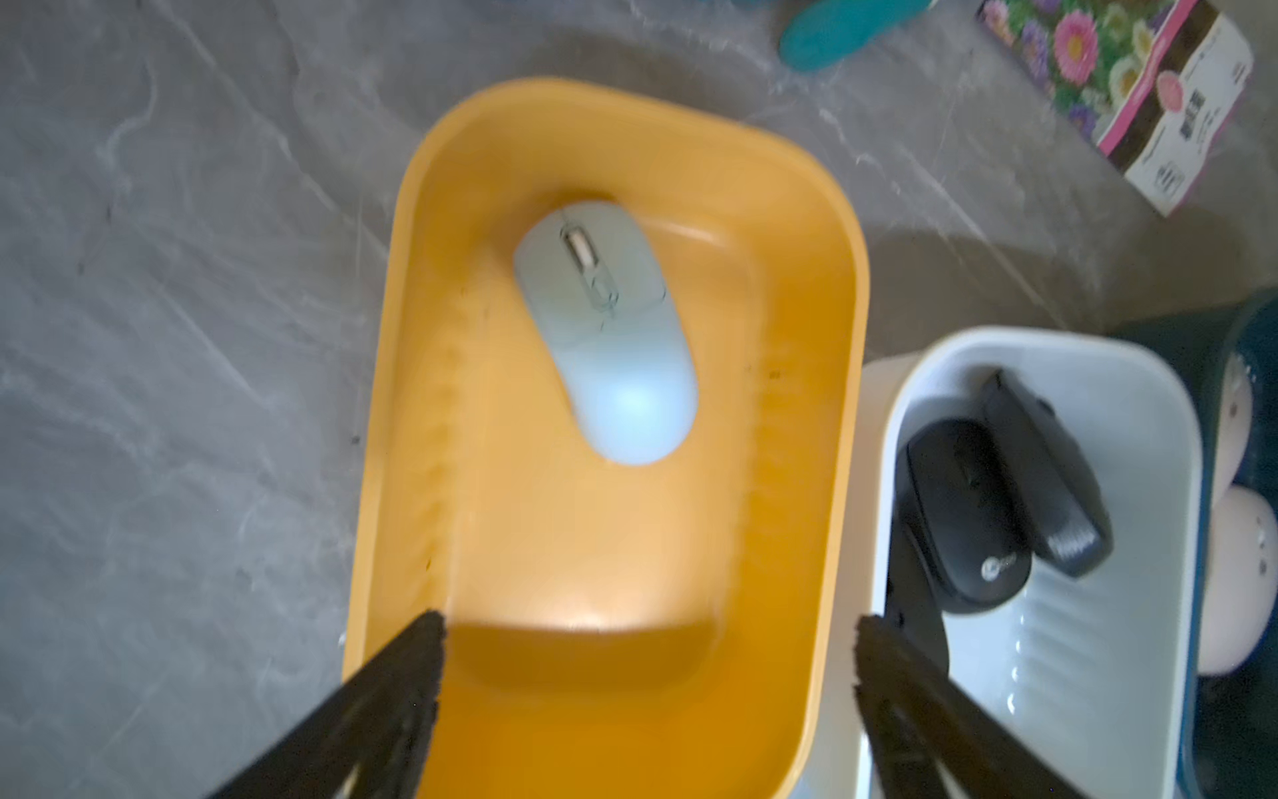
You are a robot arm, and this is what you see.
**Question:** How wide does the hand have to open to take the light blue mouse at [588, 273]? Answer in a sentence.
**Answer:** The real width of the light blue mouse at [588, 273] is roughly 5.3 cm.

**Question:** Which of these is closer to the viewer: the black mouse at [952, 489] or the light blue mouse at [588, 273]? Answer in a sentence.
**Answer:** Comparing the black mouse at [952, 489] and the light blue mouse at [588, 273], the smaller distance from the camera belongs to the light blue mouse.

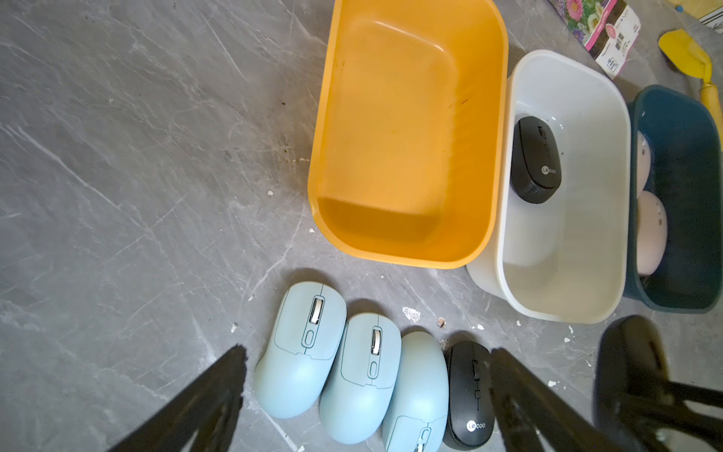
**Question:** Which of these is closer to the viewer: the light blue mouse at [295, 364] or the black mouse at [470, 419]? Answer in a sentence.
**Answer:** Comparing the light blue mouse at [295, 364] and the black mouse at [470, 419], the smaller distance from the camera belongs to the light blue mouse.

